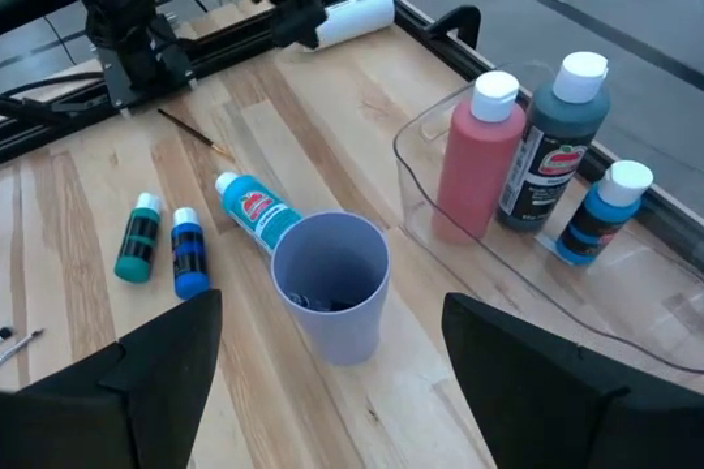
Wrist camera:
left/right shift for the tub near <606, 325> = right: 245 mm
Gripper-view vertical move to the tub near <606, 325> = down
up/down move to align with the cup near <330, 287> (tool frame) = down: 106 mm
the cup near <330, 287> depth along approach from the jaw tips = 216 mm
